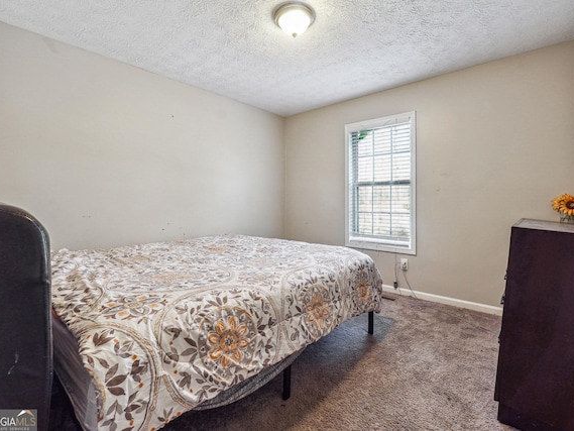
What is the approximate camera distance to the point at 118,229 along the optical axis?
2727 mm

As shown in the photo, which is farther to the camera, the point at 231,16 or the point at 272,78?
the point at 272,78

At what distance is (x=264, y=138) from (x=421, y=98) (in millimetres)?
2096

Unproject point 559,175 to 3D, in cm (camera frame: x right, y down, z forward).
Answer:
(231, -34, 228)

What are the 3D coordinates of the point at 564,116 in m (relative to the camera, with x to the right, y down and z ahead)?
(2.32, -0.82, 2.25)

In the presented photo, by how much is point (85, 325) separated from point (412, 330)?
227 cm

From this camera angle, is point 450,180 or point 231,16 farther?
point 450,180

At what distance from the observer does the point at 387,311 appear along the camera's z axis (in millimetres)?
2713

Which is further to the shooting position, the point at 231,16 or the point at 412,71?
the point at 412,71

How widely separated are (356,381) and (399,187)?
7.38 ft

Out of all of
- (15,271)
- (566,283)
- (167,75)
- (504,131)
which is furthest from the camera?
(167,75)

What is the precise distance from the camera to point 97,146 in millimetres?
2592

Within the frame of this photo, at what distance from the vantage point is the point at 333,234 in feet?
12.6

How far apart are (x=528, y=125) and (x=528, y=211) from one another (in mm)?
762

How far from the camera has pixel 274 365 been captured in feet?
4.77

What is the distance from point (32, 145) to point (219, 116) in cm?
184

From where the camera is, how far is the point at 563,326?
46.9 inches

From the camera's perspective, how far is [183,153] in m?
3.18

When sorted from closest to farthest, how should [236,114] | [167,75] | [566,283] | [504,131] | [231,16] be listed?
[566,283]
[231,16]
[504,131]
[167,75]
[236,114]

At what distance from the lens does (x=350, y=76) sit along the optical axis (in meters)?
2.92

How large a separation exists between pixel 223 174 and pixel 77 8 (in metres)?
1.95

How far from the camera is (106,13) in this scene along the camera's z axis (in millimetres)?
2024

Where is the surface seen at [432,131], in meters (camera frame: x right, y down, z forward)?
(1.57, -0.90, 2.94)
